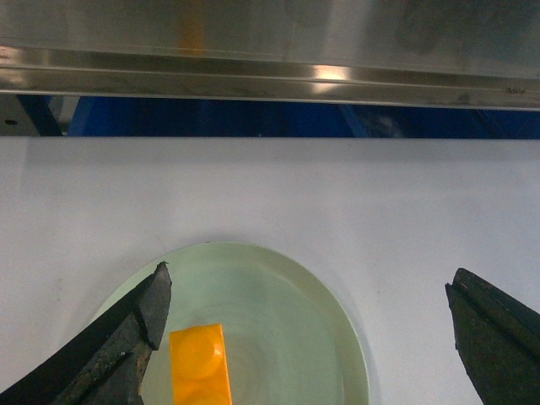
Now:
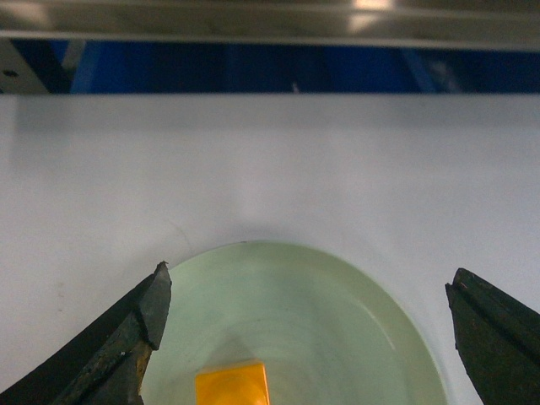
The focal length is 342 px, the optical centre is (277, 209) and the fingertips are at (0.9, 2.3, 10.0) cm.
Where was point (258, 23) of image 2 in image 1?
[222, 86]
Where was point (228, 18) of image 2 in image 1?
[200, 83]
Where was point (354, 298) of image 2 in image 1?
[296, 287]
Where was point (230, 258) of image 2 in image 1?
[197, 257]
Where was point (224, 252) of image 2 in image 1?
[192, 252]
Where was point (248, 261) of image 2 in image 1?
[211, 258]
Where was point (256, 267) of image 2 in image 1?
[218, 263]
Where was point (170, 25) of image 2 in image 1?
[156, 88]
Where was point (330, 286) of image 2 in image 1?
[277, 278]
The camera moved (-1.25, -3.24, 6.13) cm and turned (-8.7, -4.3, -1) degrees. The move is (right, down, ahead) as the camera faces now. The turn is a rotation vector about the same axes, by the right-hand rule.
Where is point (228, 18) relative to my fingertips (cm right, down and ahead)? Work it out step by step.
Same point in image 1: (200, 83)
Lens distortion: small
Without the rotation = (200, 83) rotated by (8.7, 4.3, 1) degrees = (225, 21)
Shift in x = 225 − 228 = -3 px, too small to triangulate
Estimated depth ≈ 16.4 cm
Right of the camera = (x − centre x) × depth ÷ focal length = (228 − 277) × 16.4 ÷ 342 = -2.3 cm
Down from the camera = (y − centre y) × depth ÷ focal length = (18 − 209) × 16.4 ÷ 342 = -9.2 cm
From the fingertips = (right, down, depth) − fingertips = (-2.3, -9.2, 16.4) − (0.9, 2.3, 10.0) = (-3.2, -11.5, 6.4) cm
Is that point where the fingertips would close? no
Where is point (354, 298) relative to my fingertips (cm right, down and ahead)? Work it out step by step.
Same point in image 1: (296, 287)
Lens distortion: small
Without the rotation = (296, 287) rotated by (8.7, 4.3, 1) degrees = (320, 235)
Shift in y = 235 − 298 = -63 px
Pixels from centre = 235 − 209 = 26 px
Depth = (focal length × move down − pixels from centre × move ahead) ÷ shift = (342 × (-3.24) − 26 × 6.13) ÷ (-63) = (-1108.08 − 159.38) ÷ (-63) = -1267.46 ÷ (-63) = 20.1 cm
Right of the camera = (x − centre x) × depth ÷ focal length = (354 − 277) × 20.1 ÷ 342 = 4.5 cm
Down from the camera = (y − centre y) × depth ÷ focal length = (298 − 209) × 20.1 ÷ 342 = 5.2 cm
From the fingertips = (right, down, depth) − fingertips = (4.5, 5.2, 20.1) − (0.9, 2.3, 10.0) = (3.6, 2.9, 10.1) cm
Is that point where the fingertips would close? no
